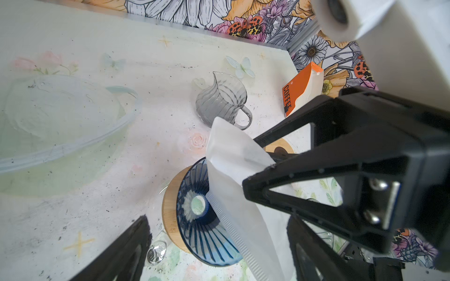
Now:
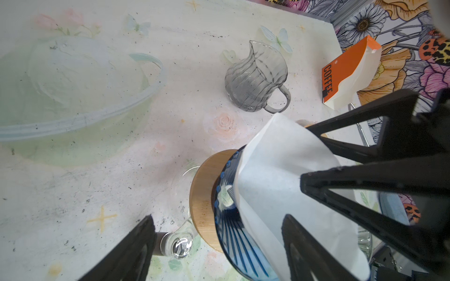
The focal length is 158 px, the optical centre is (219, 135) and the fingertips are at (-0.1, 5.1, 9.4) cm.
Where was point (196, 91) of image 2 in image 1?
[170, 115]
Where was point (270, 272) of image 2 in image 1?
[235, 255]
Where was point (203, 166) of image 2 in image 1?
[173, 181]
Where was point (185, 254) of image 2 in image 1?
[160, 262]
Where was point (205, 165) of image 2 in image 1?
[174, 179]
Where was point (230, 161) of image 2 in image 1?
[189, 172]
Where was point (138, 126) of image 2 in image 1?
[115, 151]
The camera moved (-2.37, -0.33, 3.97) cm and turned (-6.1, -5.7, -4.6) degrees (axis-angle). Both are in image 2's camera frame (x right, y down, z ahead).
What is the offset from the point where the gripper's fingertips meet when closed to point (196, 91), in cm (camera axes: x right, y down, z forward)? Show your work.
Same point in image 1: (170, 115)
Lens distortion: small
Corrected for the turn = (170, 115) rotated by (6.1, 5.7, 4.6) degrees = (188, 95)
Parallax in x = 188 - 196 = -8 px, too small to triangulate
Depth by eye ≈ 31.9 cm
Right of the camera ≈ -4.6 cm
Down from the camera ≈ -8.2 cm
Offset = (right, down, depth) - fingertips = (-4.6, -8.2, 31.9) - (-0.1, 5.1, 9.4) = (-4.5, -13.3, 22.5) cm
Between the fingers? no
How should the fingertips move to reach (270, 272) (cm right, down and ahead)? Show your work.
Same point in image 1: (235, 255)
Lens distortion: small
Corrected for the turn = (235, 255) rotated by (6.1, 5.7, 4.6) degrees = (241, 233)
Parallax in y = 233 - 272 = -39 px
Pixels from centre = 233 - 135 = 98 px
Depth = (focal length * move down - pixels from centre * move ahead) / parallax = (158 * (-0.33) - 98 * 3.97) / (-39) = (-52.14 - 389.06) / (-39) = -441.2 / (-39) = 11.3 cm
Right of the camera ≈ 3.6 cm
Down from the camera ≈ 9.2 cm
Offset = (right, down, depth) - fingertips = (3.6, 9.2, 11.3) - (-0.1, 5.1, 9.4) = (3.7, 4.1, 1.9) cm
Between the fingers? no
